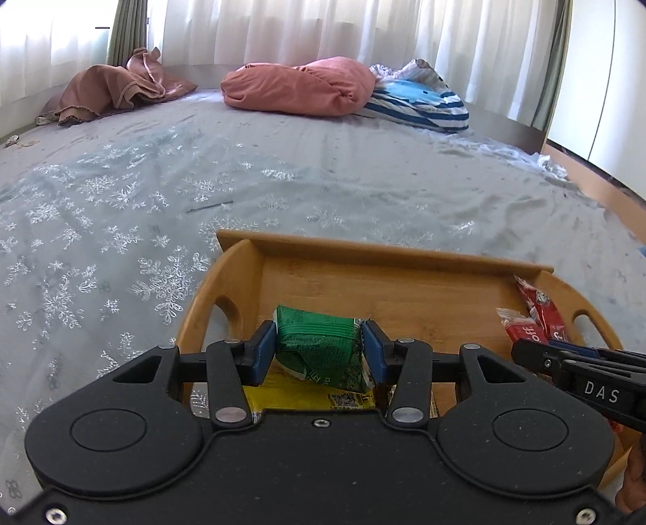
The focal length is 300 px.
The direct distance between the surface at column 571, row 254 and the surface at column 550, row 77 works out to 150.0 centimetres.
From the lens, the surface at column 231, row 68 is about 123.3 centimetres away.
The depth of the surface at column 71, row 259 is 20.5 centimetres.
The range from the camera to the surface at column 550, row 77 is 109.6 centimetres.
